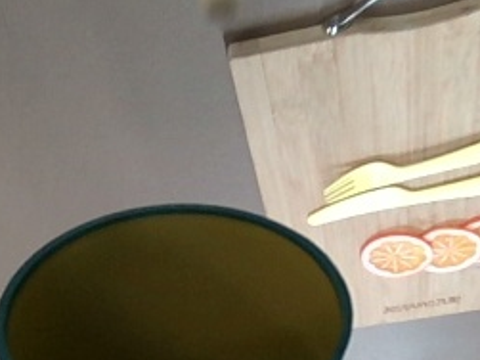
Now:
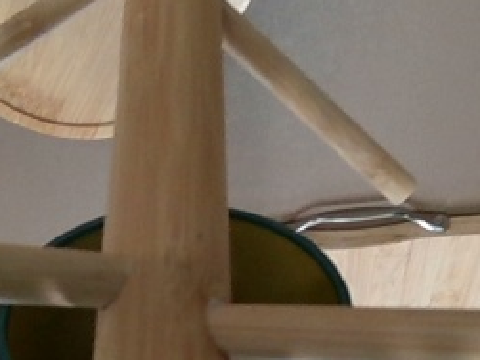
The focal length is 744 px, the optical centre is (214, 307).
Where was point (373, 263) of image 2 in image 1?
[443, 48]
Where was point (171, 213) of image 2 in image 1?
out of view
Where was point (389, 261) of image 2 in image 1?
[460, 43]
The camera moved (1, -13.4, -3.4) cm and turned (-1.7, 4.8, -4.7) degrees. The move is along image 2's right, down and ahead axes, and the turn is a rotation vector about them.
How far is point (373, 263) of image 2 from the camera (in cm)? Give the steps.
Same point in image 1: (443, 48)
Lens distortion: small
With the camera's turn undone = (443, 48) rotated by (1.7, -4.8, 4.7) degrees = (399, 46)
Parallax in y = 46 − 263 = -217 px
Pixels from centre = 46 − 307 = -261 px
Depth = (focal length × move down − pixels from centre × move ahead) ÷ parallax = (744 × (-13.4) − (-261) × (-3.4)) ÷ (-217) = (-9969.6 − 887.4) ÷ (-217) = -10857 ÷ (-217) = 50.0 cm
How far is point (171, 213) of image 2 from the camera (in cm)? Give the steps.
Same point in image 1: out of view, so can't triangulate
Estimated depth ≈ 13.6 cm
